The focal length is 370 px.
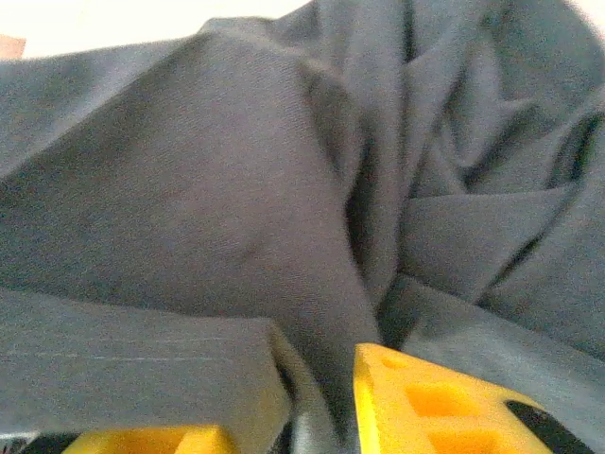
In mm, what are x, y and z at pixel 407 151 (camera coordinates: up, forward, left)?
(31, 151, -44)

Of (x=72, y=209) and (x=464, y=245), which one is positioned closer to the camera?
(x=72, y=209)

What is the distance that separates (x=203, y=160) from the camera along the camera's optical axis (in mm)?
106

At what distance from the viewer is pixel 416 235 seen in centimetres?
15.4

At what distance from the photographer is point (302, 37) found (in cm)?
23.7

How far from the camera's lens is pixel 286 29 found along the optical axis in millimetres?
248

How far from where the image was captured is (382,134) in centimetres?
15.1

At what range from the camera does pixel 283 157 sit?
10.6cm

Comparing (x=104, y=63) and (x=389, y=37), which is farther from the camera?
(x=389, y=37)

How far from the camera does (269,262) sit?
112 mm

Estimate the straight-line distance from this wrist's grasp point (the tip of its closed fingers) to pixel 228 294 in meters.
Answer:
0.03

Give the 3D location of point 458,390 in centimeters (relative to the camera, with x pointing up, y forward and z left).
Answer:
(-3.0, 6.8, -2.9)

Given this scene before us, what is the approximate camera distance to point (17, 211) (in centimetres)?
9.4

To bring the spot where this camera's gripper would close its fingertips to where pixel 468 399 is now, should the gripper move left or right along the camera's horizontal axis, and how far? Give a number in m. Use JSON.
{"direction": "right", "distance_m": 0.028}

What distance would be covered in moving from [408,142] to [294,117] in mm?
65

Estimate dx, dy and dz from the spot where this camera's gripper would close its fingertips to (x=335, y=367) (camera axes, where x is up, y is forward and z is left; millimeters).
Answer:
(-11, 24, -10)

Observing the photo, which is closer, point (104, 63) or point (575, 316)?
point (104, 63)

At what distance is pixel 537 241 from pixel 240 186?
108mm

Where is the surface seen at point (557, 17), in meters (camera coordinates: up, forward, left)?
(0.095, 0.167, -0.117)

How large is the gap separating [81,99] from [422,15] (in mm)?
134

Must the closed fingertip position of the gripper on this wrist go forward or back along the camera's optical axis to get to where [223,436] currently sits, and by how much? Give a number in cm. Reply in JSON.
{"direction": "back", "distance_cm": 3.5}

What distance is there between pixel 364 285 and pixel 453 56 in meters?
0.10

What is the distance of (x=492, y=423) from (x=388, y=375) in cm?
2.0

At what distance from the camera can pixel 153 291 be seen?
107 mm

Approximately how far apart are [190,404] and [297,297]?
0.190ft
